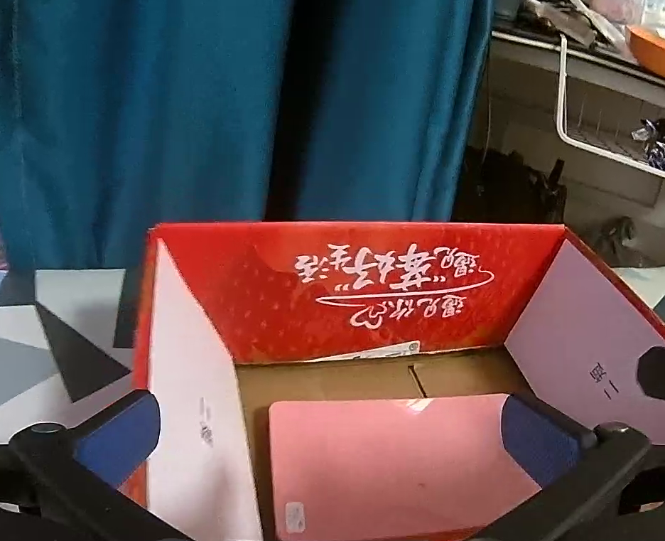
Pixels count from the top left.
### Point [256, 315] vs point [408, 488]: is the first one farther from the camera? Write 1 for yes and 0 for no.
1

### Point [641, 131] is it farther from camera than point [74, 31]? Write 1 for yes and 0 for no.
1

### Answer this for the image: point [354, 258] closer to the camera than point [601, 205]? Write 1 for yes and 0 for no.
1

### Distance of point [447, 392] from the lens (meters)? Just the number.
0.387

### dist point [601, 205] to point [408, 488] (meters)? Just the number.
1.019

